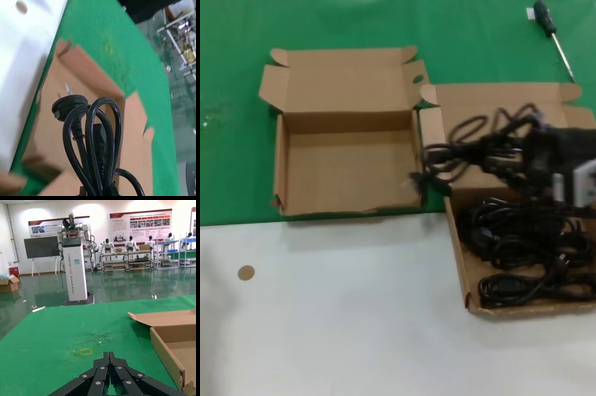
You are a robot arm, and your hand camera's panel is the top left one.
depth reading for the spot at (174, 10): 198.9 inches
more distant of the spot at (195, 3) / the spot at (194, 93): the spot at (194, 93)
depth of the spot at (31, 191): 12.8 inches
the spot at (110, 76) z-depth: 25.3 inches
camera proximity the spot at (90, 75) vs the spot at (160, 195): the spot at (90, 75)
